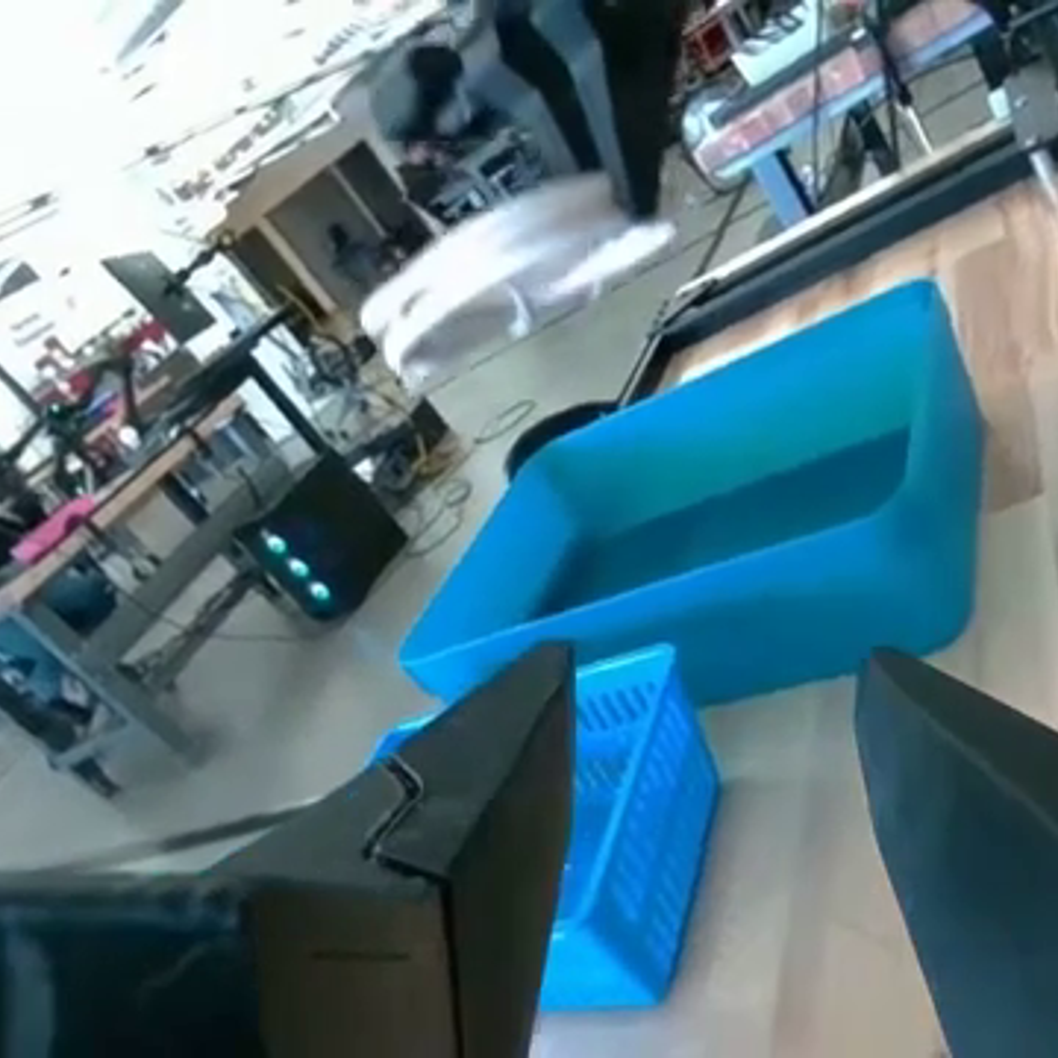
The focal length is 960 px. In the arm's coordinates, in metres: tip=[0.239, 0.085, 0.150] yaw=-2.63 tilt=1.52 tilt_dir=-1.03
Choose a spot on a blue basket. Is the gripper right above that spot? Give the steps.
Blue basket: at (645, 759)
Spot straight below the gripper: below the image
Gap right in the image ≈ -0.074 m
Gap up in the image ≈ 0.155 m
Image right, in the arm's axes = (cos(yaw), sin(yaw)) = (cos(-2.63), sin(-2.63)) = (-0.872, -0.490)
Image up, in the arm's axes = (-sin(yaw), cos(yaw)) = (0.490, -0.872)
Move = gap right × image right + gap up × image up = -0.074 × (-0.872, -0.490) + 0.155 × (0.490, -0.872) = (0.140, -0.099) m
Target = tip + move = (0.239, 0.085) + (0.140, -0.099) = (0.379, -0.014) m
Distance to move = √(0.140² + (-0.099)²) = 0.171 m
Lined up (within 0.02 m)? 0.171 ≥ 0.02, so no
